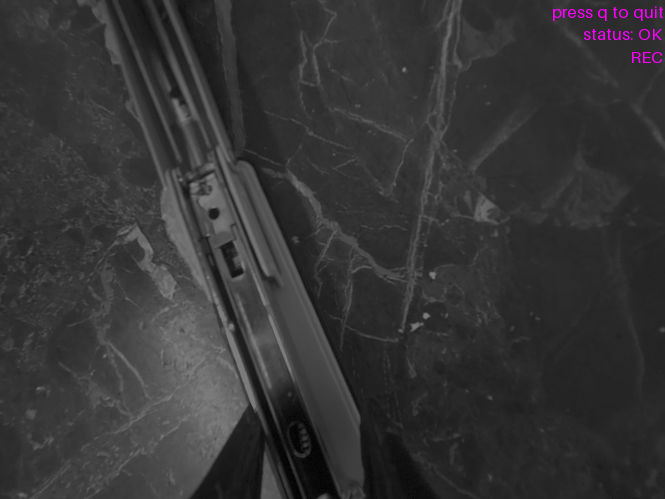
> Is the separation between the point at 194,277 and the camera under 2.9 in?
no
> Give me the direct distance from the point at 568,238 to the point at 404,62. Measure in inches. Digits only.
3.8
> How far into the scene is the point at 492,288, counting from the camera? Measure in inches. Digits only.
4.7
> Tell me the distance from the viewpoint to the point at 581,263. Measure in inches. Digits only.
4.7
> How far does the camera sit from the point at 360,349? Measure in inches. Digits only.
4.5
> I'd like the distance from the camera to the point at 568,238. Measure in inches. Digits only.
4.8
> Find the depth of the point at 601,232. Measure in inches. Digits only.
4.8
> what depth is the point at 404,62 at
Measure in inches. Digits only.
5.0
